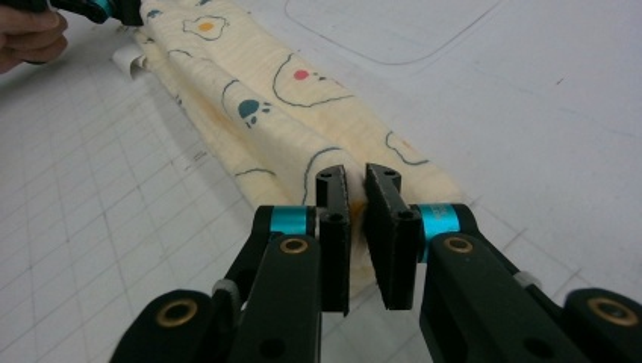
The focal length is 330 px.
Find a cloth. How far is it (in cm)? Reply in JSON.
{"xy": [283, 124], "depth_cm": 14.1}
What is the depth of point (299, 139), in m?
0.129
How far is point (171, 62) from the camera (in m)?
0.221
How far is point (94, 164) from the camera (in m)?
0.219
